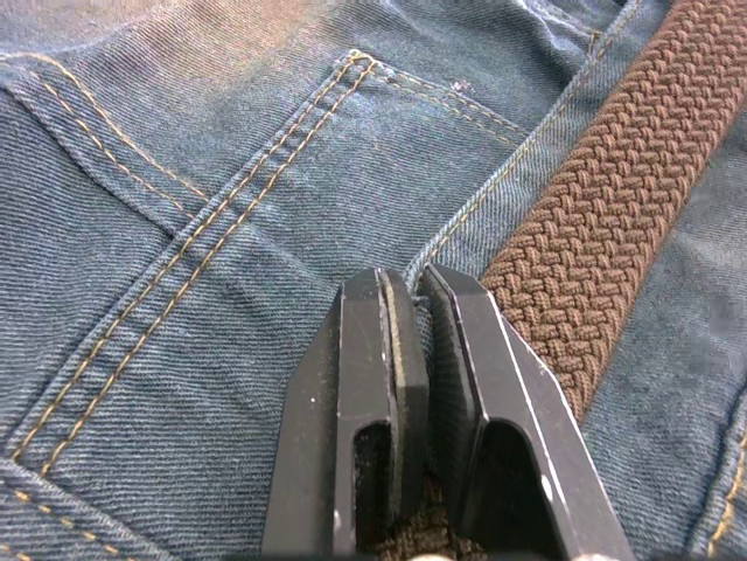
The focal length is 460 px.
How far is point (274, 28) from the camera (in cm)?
13.7
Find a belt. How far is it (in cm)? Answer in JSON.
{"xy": [608, 222], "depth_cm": 10.3}
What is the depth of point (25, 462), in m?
0.077
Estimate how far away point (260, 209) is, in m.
0.107
